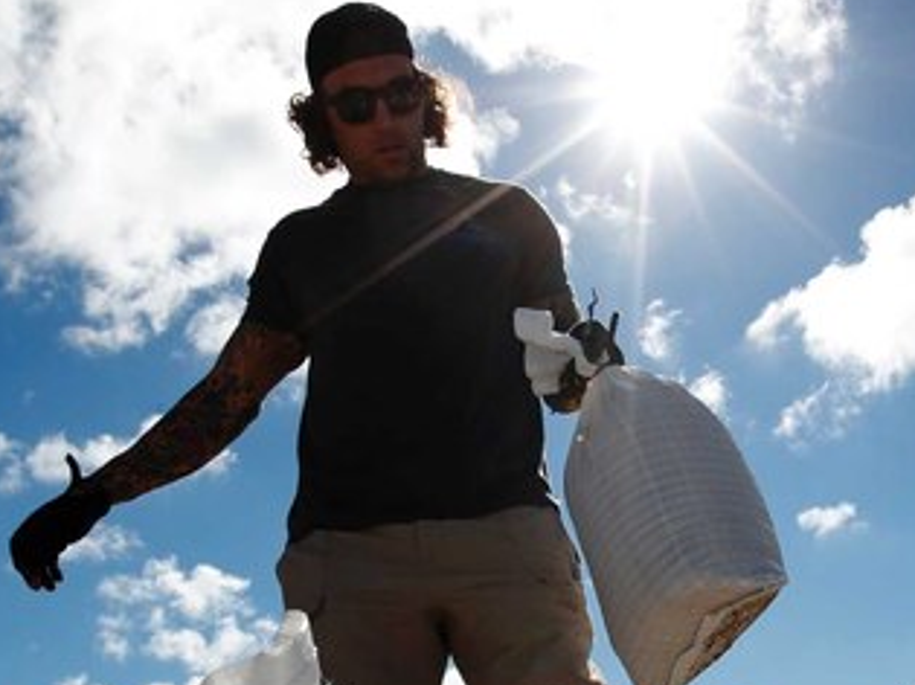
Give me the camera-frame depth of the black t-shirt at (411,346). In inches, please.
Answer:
100.3 inches.
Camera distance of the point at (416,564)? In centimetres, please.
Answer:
241.6 centimetres, roughly.
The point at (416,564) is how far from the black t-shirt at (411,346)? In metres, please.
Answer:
Just about 0.362 metres.
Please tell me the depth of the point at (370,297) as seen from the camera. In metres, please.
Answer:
Somewhere near 2.583 metres.
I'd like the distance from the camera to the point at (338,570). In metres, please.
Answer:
I'd say 2.422 metres.
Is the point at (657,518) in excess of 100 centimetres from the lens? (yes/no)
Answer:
Yes
